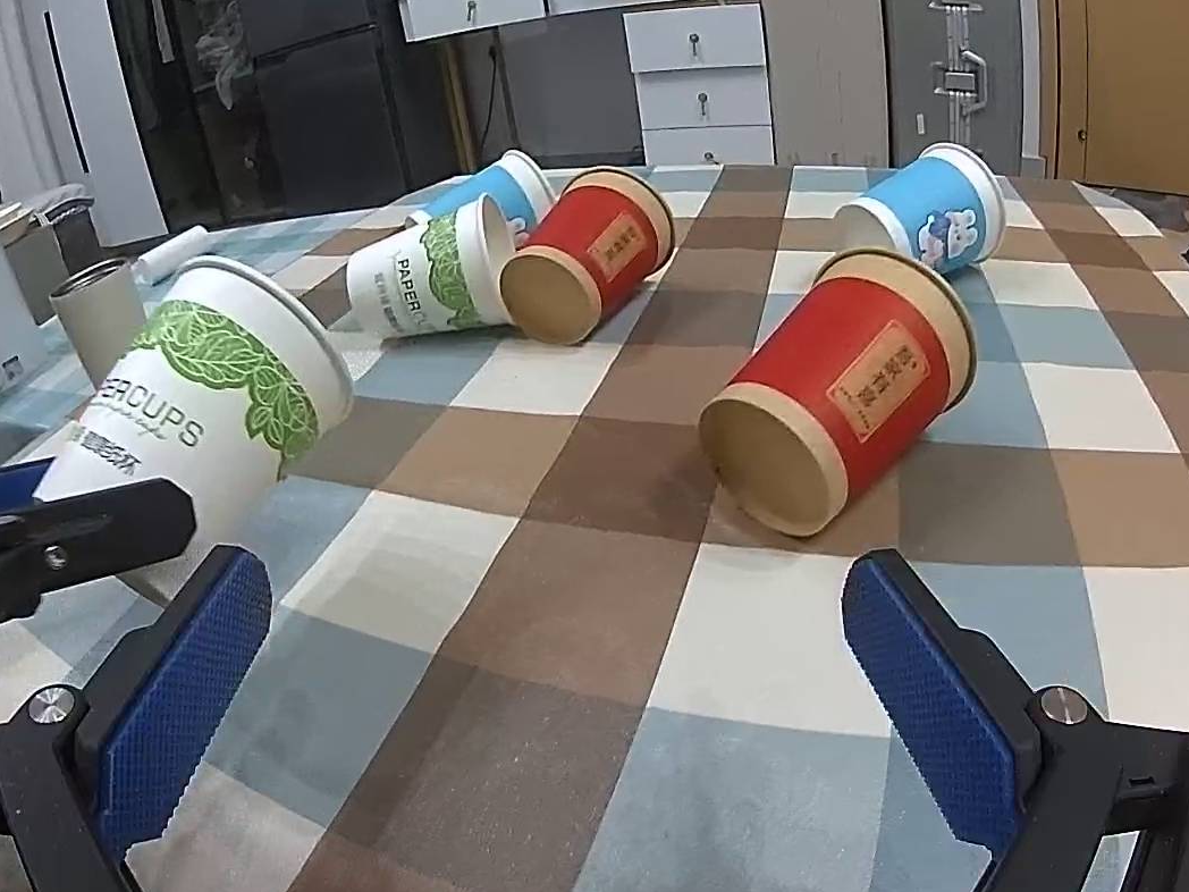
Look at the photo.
Which border of the image, right or left, is farther from the blue cup at (x=936, y=212)? -> left
From the camera's view, is it untrue that the blue cup at (x=936, y=212) is not to the left of the red cup at (x=603, y=238)? -> no
